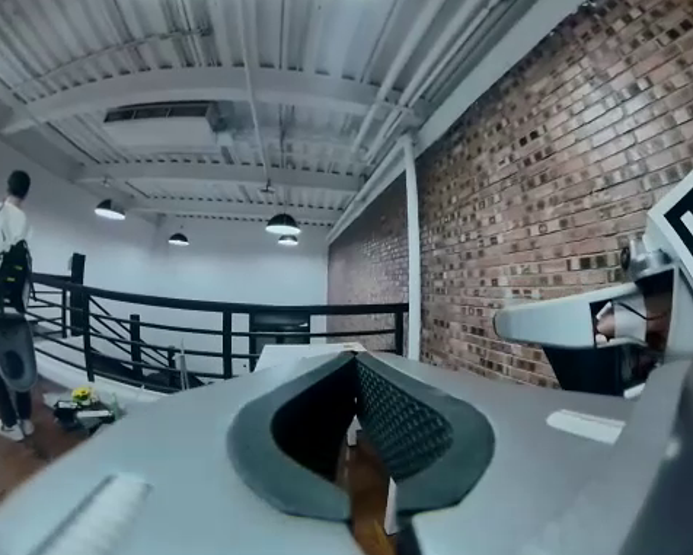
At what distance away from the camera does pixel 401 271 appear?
2300 millimetres

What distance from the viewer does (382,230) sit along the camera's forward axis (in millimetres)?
2828

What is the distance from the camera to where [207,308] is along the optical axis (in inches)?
62.08

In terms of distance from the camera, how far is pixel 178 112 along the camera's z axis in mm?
1541

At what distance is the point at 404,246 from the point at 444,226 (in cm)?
68.5

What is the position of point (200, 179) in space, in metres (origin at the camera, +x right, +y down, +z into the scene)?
(-2.399, -1.514, 2.976)

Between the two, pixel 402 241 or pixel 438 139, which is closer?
pixel 438 139

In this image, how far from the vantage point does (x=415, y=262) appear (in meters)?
1.732

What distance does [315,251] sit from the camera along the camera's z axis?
6.346 metres

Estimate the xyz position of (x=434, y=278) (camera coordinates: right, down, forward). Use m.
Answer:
(0.718, 0.022, 1.722)

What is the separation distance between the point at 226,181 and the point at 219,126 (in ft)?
4.216

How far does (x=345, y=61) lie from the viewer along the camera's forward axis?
1373mm

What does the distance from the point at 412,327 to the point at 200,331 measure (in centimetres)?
169.2

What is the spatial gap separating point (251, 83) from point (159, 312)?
21.305ft

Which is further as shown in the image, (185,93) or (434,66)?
(185,93)

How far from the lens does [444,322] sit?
5.194ft

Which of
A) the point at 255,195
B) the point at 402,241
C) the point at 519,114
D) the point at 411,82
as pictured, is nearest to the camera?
the point at 519,114

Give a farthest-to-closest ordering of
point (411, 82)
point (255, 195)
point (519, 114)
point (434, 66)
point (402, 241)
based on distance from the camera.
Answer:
point (255, 195) → point (402, 241) → point (411, 82) → point (434, 66) → point (519, 114)

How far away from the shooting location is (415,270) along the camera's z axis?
68.17 inches

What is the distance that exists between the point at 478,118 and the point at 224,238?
6.338m

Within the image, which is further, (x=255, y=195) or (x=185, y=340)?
(x=185, y=340)

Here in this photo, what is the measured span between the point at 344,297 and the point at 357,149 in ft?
10.816

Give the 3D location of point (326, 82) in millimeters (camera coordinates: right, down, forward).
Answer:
(-192, -1726, 1503)
